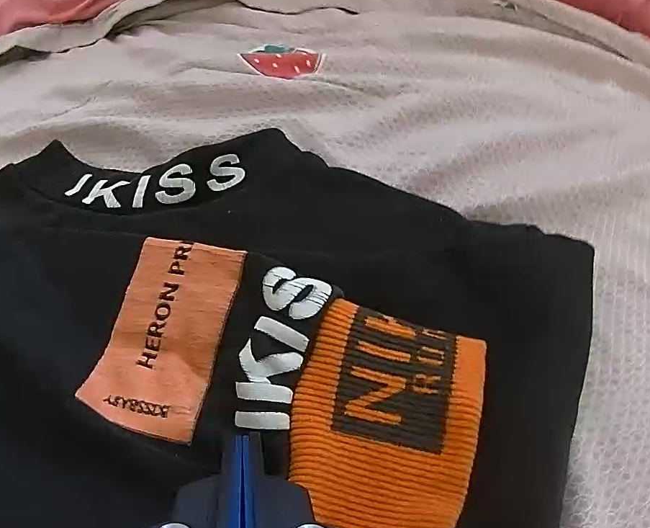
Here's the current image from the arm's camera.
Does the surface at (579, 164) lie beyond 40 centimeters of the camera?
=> no
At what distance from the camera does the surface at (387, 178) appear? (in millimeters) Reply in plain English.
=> The camera is separated from the surface at (387, 178) by 201 millimeters.
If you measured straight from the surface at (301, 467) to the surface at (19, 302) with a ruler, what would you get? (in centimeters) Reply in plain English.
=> The actual distance between the surface at (301, 467) and the surface at (19, 302) is close to 11.6 centimeters.
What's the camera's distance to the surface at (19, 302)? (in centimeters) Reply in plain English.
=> From the lens, the surface at (19, 302) is about 13.2 centimeters away.
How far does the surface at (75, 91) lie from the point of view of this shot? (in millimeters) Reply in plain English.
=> Looking through the camera, the surface at (75, 91) is about 279 millimeters away.
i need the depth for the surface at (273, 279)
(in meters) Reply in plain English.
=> The z-distance from the camera to the surface at (273, 279) is 0.139 meters.
